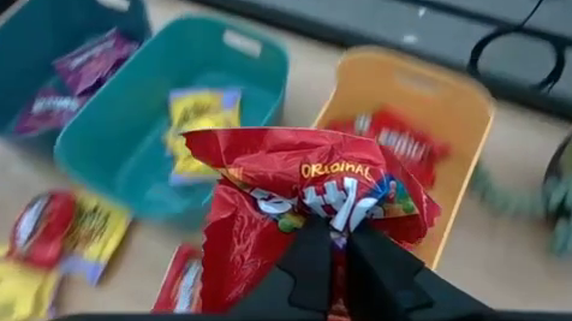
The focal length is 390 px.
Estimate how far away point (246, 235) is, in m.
0.112
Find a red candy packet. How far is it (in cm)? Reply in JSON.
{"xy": [302, 172], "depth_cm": 10.6}
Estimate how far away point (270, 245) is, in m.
0.109
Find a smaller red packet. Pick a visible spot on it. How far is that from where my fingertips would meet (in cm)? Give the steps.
Where the fingertips would meet: pixel (335, 229), depth ≈ 10.9 cm
Smaller red packet: pixel (46, 220), depth ≈ 34.8 cm
Ahead = object depth - fingertip depth = 34.8 - 10.9 = 23.9 cm
Right of the fingertips ≈ -23.7 cm
Down from the fingertips ≈ 3.3 cm
Total distance = √(ahead² + right² + down²) = √(23.9² + (-23.7)² + 3.3²) = 33.8 cm
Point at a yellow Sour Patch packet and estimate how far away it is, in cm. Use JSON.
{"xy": [16, 292], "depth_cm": 34.0}
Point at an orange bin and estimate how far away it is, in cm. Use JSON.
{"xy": [440, 100], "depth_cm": 36.2}
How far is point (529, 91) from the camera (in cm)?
39.9
